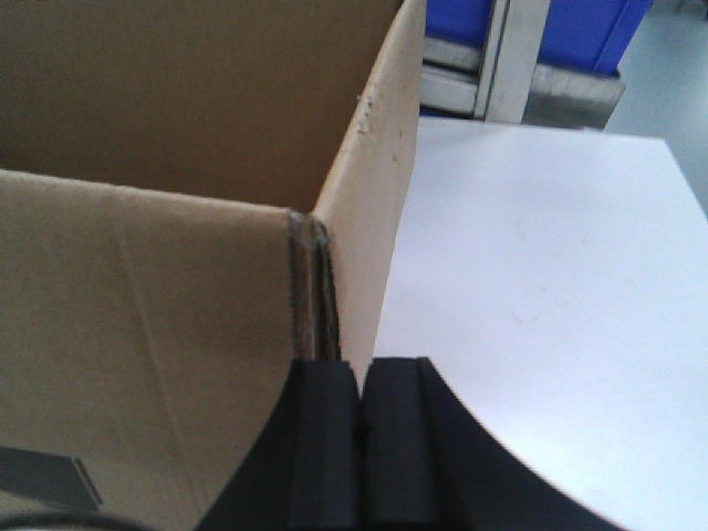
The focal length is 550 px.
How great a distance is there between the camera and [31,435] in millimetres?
190

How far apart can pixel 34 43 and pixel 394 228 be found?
30.5cm

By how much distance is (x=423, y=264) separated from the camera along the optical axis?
1.743ft

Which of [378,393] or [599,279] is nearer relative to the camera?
[378,393]

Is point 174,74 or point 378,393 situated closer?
point 378,393

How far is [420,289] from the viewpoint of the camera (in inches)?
19.92

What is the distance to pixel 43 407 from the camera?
6.96 inches

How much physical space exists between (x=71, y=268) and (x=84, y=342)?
2.6cm

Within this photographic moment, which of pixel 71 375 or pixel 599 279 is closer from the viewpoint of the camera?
pixel 71 375

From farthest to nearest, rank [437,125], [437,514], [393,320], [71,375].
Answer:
[437,125], [393,320], [71,375], [437,514]

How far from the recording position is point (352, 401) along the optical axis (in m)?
0.093

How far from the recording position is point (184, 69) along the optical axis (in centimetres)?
40.6

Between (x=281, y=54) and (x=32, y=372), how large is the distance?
0.285 metres

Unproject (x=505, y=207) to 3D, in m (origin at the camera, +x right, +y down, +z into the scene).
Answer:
(0.170, -0.045, 0.606)

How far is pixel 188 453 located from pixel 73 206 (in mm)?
97

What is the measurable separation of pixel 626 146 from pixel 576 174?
10.6 cm

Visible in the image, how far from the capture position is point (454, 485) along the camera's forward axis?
0.069 metres

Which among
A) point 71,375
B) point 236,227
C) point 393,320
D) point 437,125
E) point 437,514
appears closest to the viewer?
point 437,514

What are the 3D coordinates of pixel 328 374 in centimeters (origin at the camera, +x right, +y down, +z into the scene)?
(-0.5, 2.3, 10.0)

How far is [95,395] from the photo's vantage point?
0.170m

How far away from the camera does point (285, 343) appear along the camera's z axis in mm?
145

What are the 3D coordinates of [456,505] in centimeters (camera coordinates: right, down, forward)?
(1.3, 3.2, 6.7)

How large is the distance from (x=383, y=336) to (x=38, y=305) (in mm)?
337
